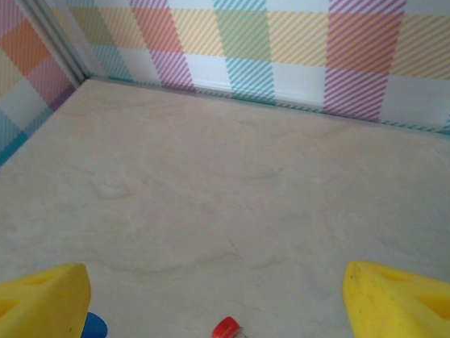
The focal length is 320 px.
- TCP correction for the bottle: Right 17 mm, then down 228 mm
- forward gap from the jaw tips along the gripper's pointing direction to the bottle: 137 mm
